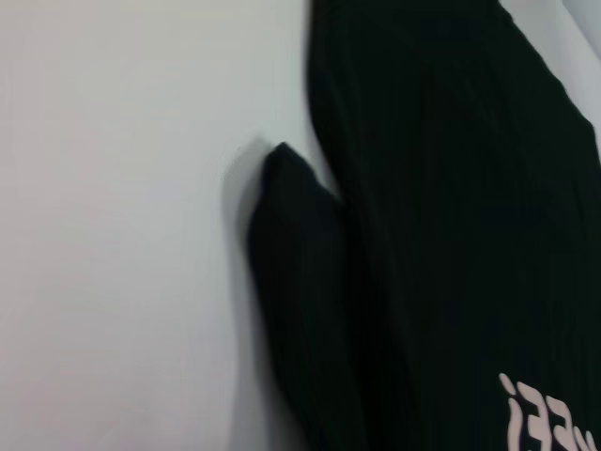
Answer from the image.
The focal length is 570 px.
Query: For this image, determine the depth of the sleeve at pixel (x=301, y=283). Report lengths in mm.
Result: It's about 238 millimeters away.
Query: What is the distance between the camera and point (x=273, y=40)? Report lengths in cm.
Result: Maybe 28.8 centimeters.
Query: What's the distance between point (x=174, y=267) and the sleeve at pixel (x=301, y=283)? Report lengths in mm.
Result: My estimate is 63 millimeters.
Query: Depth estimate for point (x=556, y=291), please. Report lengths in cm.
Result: It's roughly 44.9 centimeters from the lens.
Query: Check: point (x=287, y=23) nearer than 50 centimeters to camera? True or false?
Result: true
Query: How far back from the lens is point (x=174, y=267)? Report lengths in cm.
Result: I'd estimate 19.4 centimeters.
